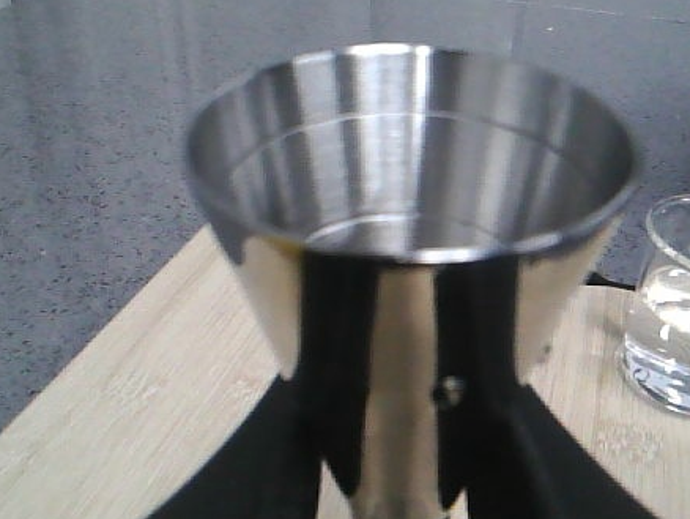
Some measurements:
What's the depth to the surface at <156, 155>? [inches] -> 17.6 in
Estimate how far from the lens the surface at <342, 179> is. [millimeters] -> 105 mm
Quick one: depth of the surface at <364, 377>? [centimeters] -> 7.8 cm
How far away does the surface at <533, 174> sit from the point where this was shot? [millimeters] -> 98 mm
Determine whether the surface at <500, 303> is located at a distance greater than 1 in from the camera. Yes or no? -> yes
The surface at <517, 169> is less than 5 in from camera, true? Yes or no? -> yes
